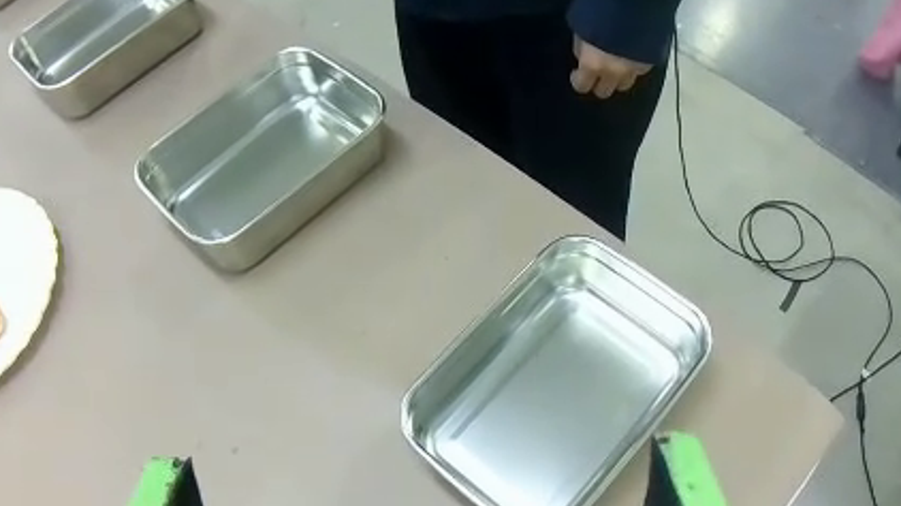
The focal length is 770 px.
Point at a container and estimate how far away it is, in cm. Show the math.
Location: (554, 389)
Endpoints: (483, 316), (635, 450)
Size in pixels = √((635 − 483)² + (450 − 316)²) = 203 px
Physical size ≈ 13.0 cm
Depth = focal length × physical size / size in pixels = 770 × 13.0 / 203 = 49.3 cm
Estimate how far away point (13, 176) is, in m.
0.668
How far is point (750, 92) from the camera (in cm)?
175.8
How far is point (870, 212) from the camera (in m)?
1.552
